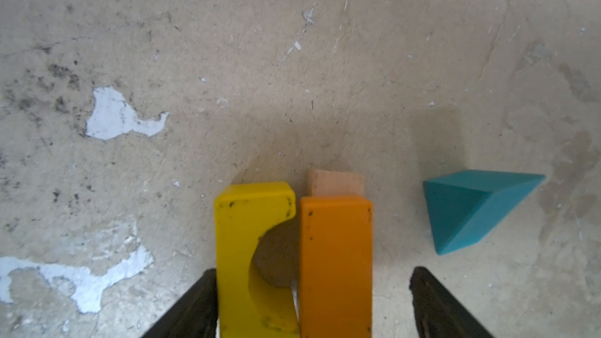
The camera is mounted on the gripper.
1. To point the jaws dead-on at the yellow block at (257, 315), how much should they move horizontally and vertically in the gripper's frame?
0.019 metres left, then 0.002 metres down
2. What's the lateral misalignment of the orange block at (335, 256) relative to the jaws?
0.009 metres right
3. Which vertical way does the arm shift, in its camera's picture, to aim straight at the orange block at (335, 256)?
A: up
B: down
A
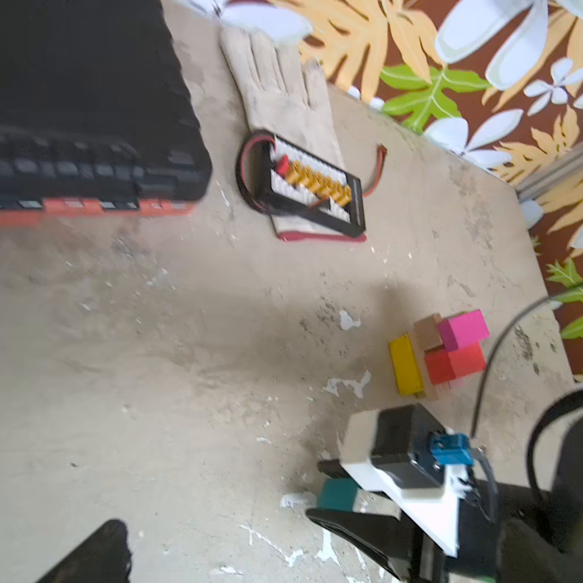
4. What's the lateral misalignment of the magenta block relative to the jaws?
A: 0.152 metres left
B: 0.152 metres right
B
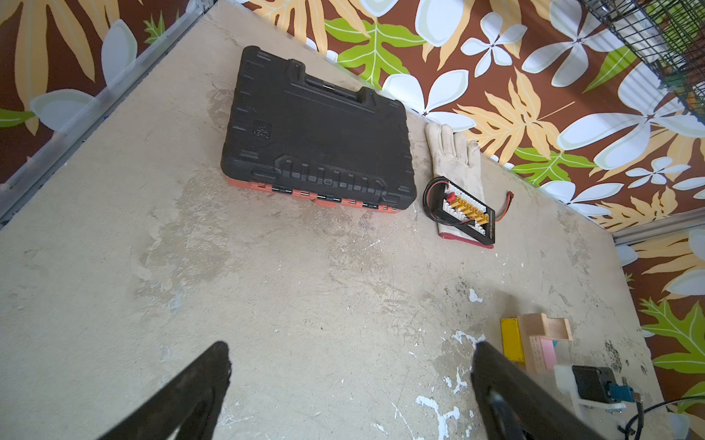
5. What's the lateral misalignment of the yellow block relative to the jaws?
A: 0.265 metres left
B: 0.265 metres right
B
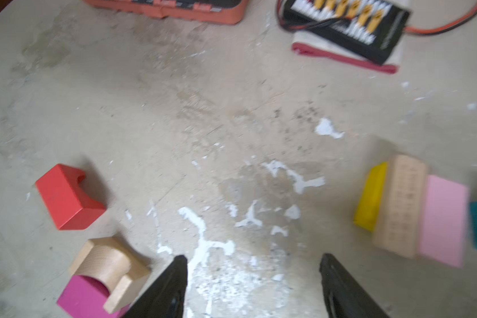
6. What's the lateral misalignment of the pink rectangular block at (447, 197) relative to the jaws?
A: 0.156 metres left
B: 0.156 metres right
B
